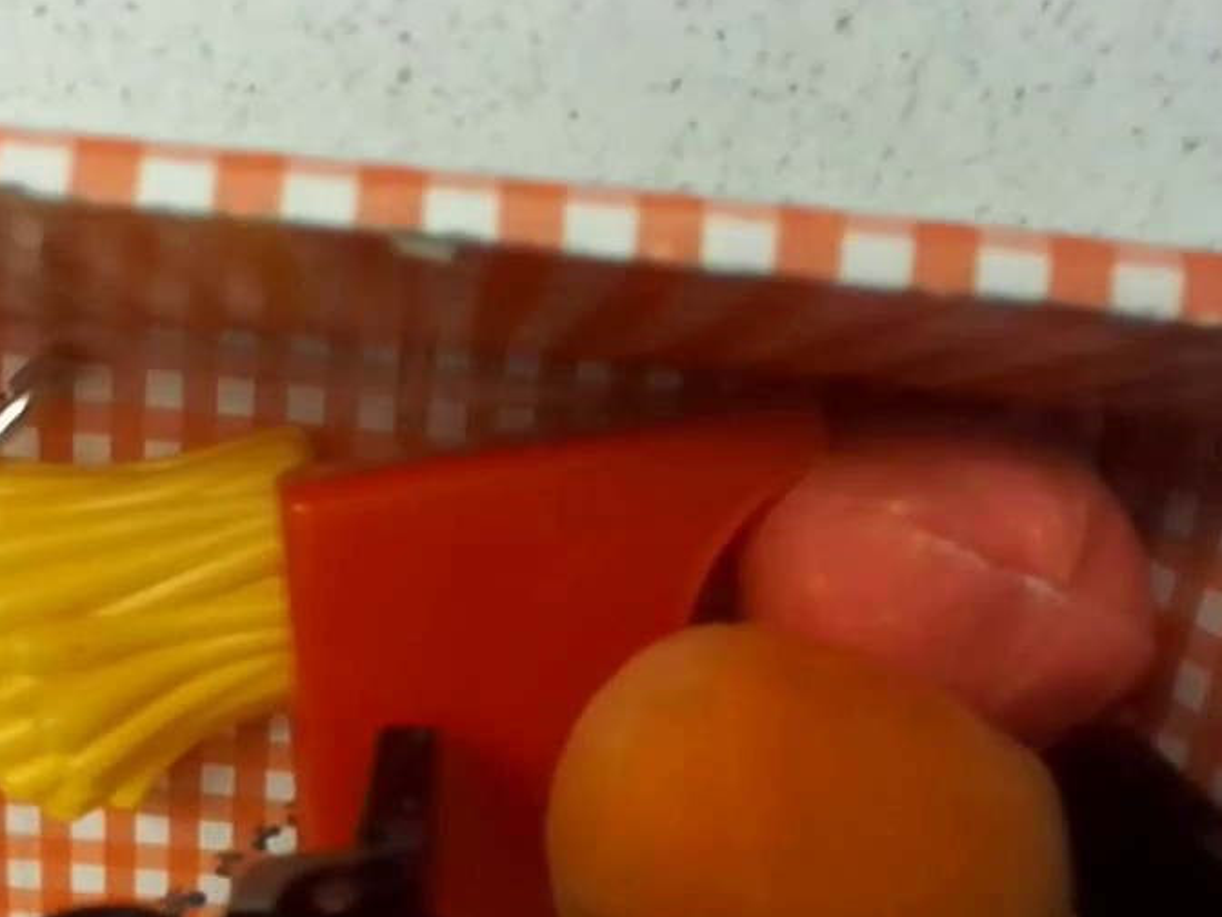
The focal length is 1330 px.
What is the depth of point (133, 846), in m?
0.227
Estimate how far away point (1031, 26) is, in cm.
18.7
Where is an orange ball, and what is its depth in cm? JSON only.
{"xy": [808, 852], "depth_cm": 13.3}
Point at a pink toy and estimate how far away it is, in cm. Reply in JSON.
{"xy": [951, 570], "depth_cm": 15.5}
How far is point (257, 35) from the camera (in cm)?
18.8
